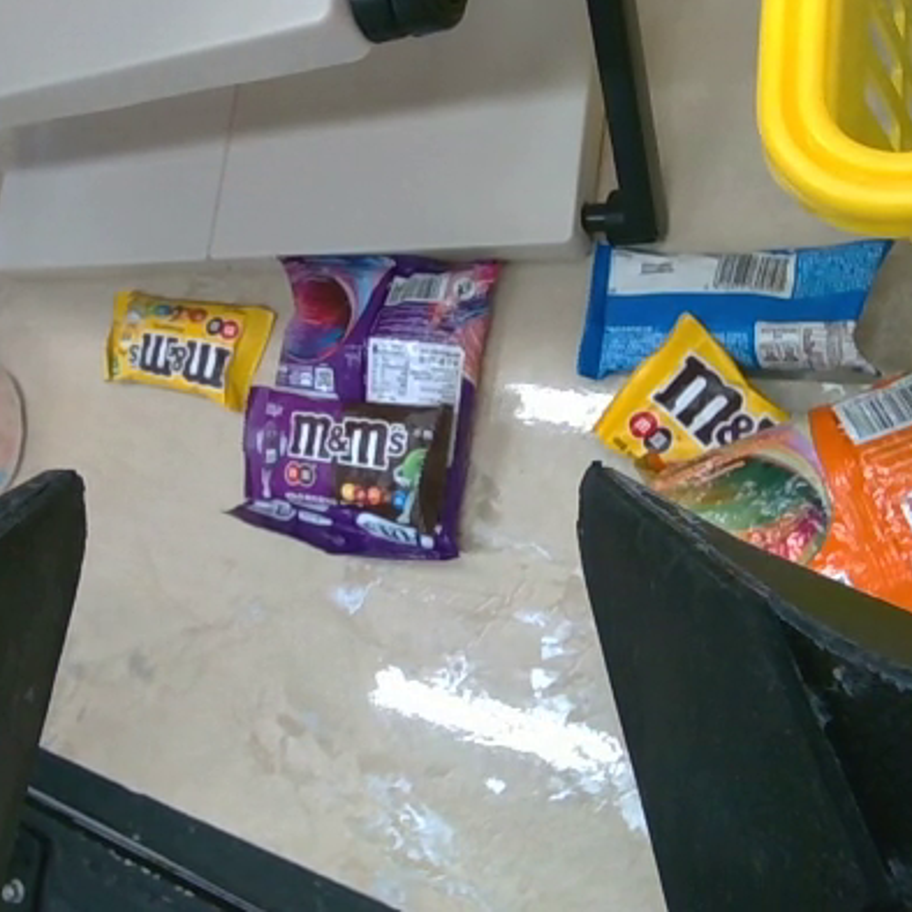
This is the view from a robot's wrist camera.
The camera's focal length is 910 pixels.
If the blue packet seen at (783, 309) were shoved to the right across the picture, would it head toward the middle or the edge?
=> the edge
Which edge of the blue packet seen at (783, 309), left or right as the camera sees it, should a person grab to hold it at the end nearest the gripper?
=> left
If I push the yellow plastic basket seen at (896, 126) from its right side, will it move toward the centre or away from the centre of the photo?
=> toward the centre
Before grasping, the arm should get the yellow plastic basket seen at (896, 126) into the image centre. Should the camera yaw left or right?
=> right
